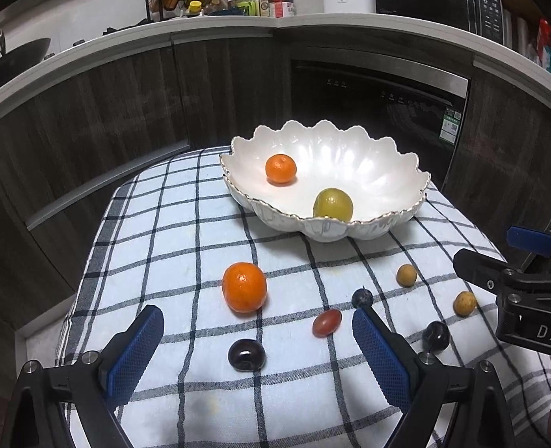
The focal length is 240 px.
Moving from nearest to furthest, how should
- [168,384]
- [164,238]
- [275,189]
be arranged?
[168,384]
[164,238]
[275,189]

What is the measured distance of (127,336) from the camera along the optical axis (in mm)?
72

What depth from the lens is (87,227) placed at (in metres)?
0.58

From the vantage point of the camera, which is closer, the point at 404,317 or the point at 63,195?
the point at 404,317

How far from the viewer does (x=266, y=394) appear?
0.492ft

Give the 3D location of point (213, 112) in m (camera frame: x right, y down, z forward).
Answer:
(-0.194, -0.360, 0.704)

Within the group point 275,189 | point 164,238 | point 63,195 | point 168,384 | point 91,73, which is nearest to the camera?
point 168,384

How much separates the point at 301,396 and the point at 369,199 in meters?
0.28

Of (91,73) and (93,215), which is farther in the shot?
(93,215)

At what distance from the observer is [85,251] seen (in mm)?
607

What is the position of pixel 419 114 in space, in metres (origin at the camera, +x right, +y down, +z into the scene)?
(0.372, -0.285, 0.497)

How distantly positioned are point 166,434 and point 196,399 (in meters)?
0.04

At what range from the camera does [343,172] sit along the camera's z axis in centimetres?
39.5

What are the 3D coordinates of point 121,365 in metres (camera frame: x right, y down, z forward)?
(-0.051, 0.046, 0.058)

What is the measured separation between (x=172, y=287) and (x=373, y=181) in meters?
0.33

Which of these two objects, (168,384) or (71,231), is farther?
(71,231)

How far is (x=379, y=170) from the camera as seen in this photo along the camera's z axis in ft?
1.22

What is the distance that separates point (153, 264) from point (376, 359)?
248 mm

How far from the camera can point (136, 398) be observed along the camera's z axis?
0.442 feet

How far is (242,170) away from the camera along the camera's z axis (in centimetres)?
34.5

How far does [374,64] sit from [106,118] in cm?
73.2

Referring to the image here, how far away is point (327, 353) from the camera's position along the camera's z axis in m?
0.18

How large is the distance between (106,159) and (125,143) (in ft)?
0.24
